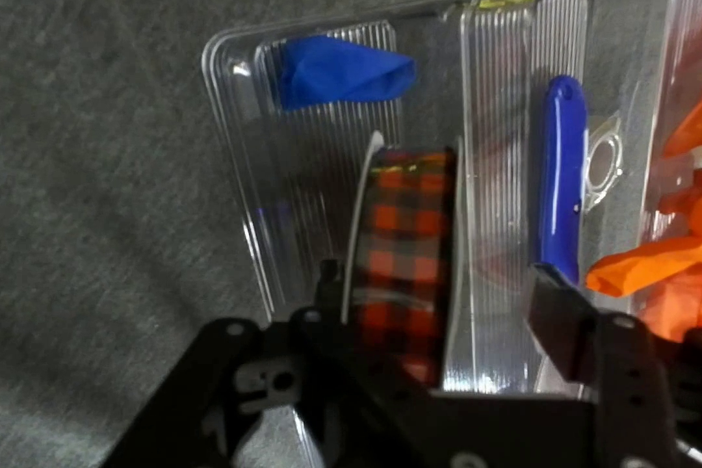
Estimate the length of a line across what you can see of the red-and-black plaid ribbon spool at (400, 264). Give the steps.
Actual size ≈ 3.0 cm
Opposite edges: (348, 260), (451, 269)
Apparent size = √((451 − 348)² + (269 − 260)²) = 103 px
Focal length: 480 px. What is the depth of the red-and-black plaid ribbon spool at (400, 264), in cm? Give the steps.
Distance from the camera = focal length × actual size ÷ apparent size = 480 × 3.0 ÷ 103 = 14.0 cm
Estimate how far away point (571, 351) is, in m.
0.137
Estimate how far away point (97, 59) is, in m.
0.134
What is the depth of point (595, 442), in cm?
7.7
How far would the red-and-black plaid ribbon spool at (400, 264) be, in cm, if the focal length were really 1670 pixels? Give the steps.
Distance from the camera = focal length × actual size ÷ apparent size = 1670 × 3.0 ÷ 103 = 48.6 cm
